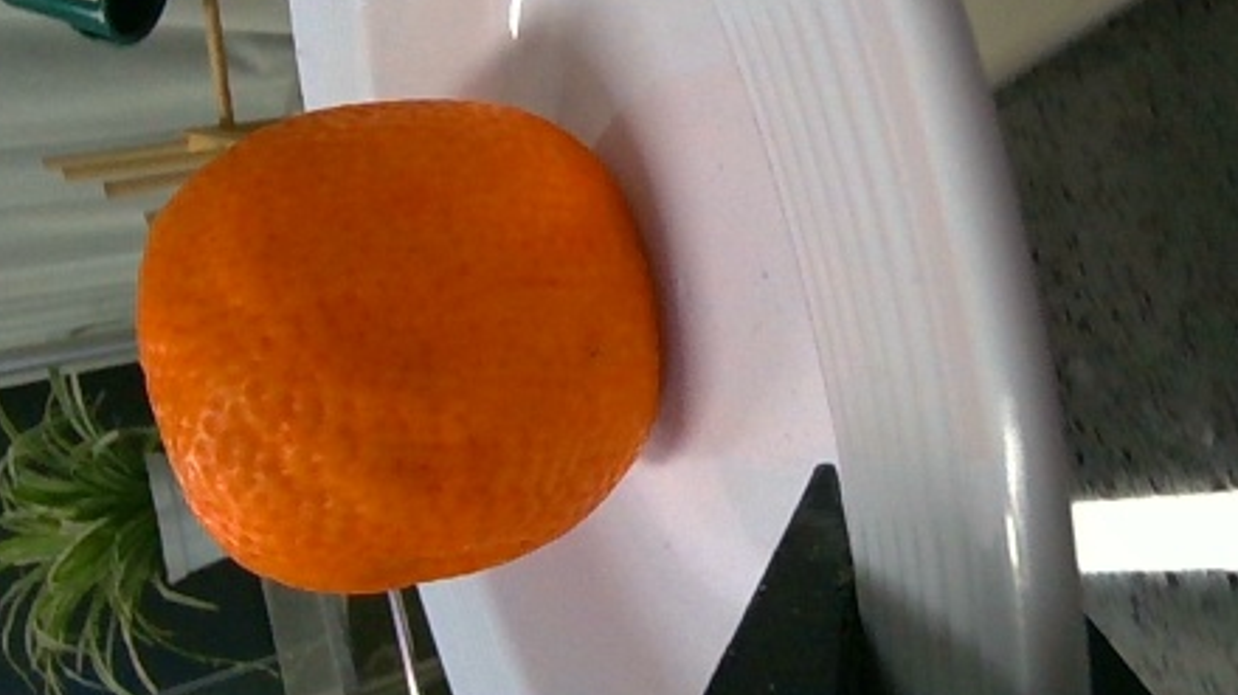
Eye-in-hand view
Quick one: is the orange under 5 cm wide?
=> No
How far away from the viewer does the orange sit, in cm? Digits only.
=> 13.7
